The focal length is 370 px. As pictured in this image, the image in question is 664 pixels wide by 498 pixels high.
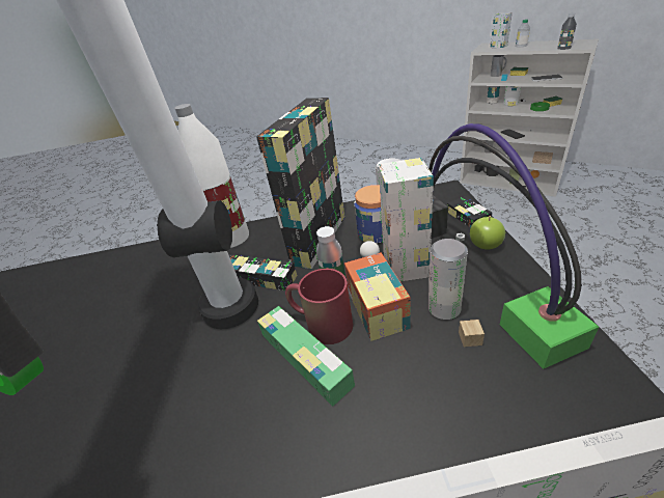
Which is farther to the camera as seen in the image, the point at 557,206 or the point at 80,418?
the point at 557,206

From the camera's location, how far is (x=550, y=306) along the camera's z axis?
50.3 cm

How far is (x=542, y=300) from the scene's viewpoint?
55.1cm

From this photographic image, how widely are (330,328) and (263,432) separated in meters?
0.172

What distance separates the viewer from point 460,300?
0.588 m

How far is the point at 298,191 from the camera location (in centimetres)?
66.0

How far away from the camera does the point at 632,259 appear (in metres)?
1.921

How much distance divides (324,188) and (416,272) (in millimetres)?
253

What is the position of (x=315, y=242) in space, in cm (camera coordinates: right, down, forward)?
(-3.3, -1.4, 75.9)

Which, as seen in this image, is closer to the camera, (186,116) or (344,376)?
(344,376)

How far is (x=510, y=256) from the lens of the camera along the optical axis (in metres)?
0.709

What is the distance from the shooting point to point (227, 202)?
80.1 cm

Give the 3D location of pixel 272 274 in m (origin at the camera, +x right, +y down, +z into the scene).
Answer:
(-0.114, 0.048, 0.705)

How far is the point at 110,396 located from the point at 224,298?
0.227 meters

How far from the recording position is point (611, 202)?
2324 mm

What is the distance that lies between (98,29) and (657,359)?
6.594 feet

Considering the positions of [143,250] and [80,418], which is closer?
[80,418]

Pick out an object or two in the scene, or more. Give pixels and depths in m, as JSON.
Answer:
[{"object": "box", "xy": [407, 217], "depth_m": 0.609}, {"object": "can", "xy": [446, 278], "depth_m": 0.551}]
